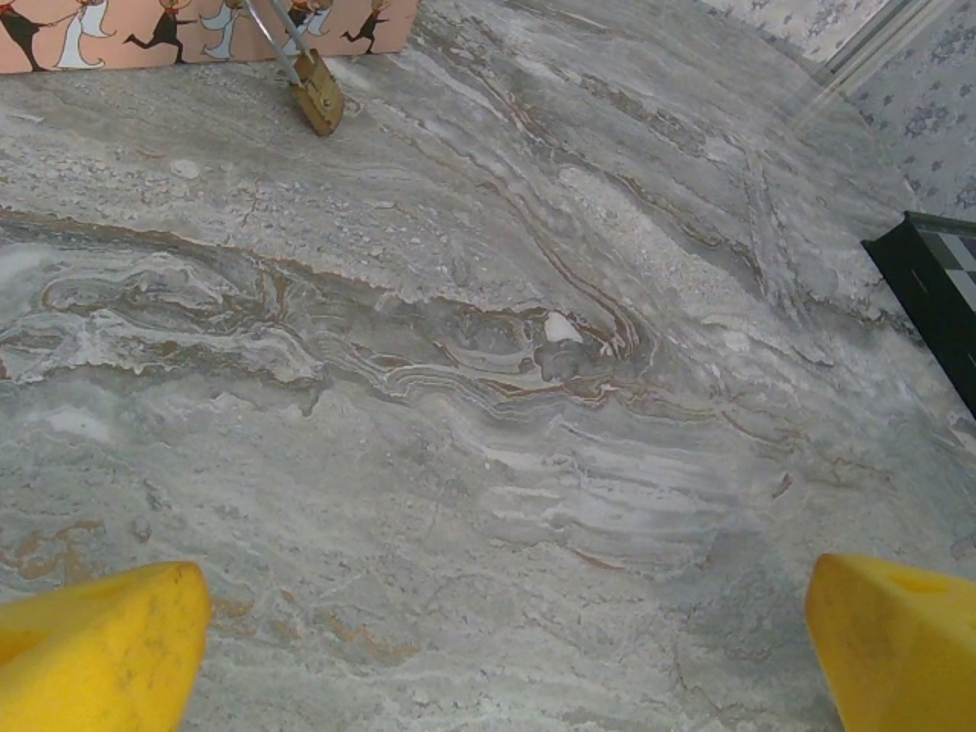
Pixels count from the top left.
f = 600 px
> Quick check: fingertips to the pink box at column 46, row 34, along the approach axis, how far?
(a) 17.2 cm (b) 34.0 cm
a
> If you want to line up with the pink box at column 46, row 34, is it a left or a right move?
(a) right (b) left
b
